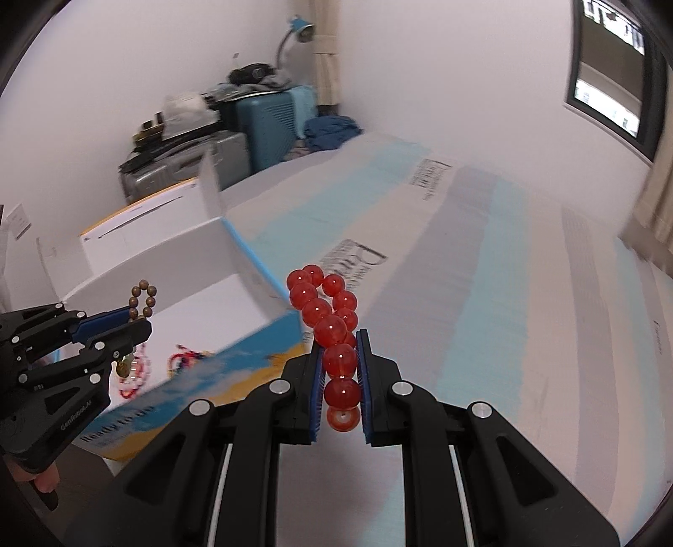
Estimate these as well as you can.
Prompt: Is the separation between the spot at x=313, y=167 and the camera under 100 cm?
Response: yes

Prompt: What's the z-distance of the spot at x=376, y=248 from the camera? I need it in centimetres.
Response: The depth is 54.5 cm.

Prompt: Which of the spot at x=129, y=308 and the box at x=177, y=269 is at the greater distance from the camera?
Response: The box at x=177, y=269 is more distant.

